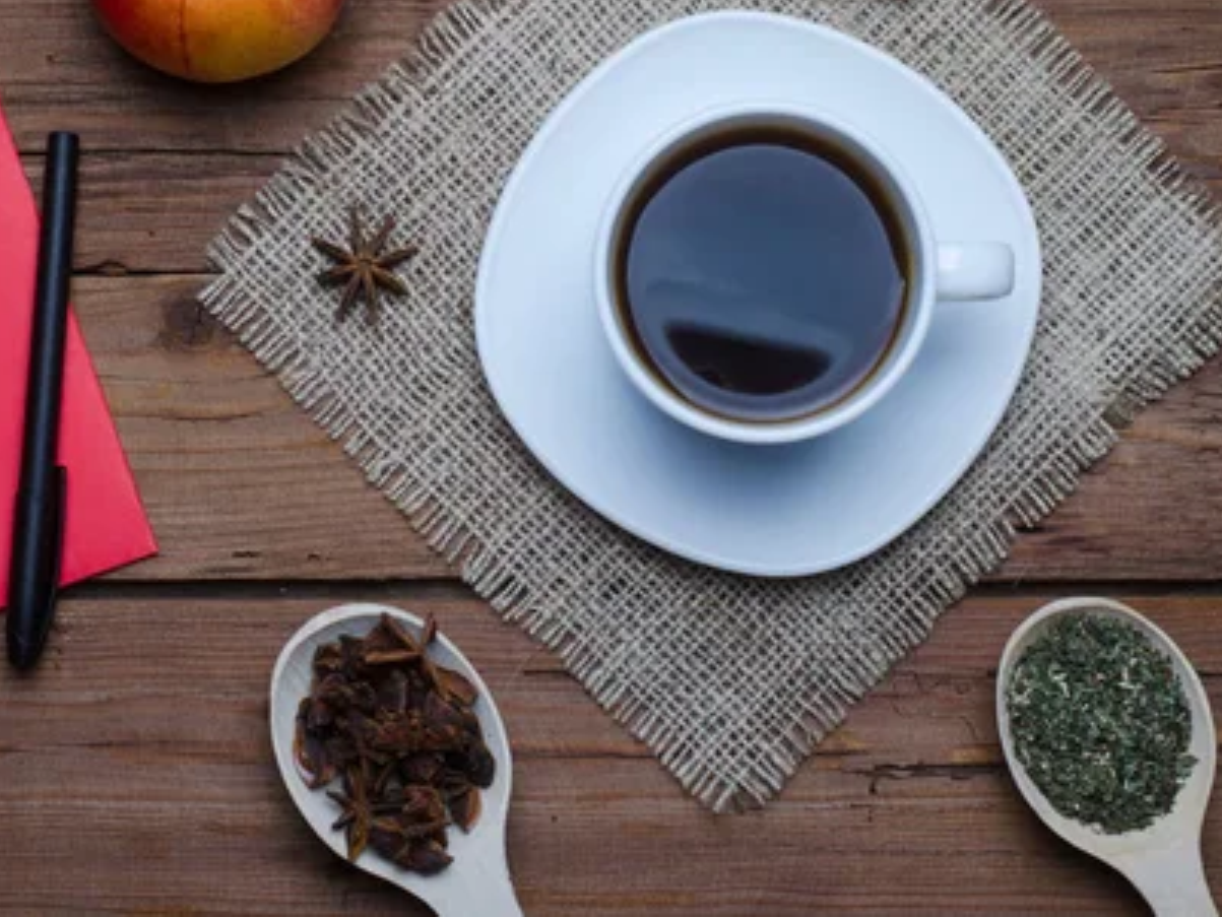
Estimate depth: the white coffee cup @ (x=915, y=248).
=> 0.645 m.
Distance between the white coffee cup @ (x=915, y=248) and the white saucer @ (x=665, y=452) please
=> 0.089 m.
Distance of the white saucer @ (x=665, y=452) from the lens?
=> 0.691 m.
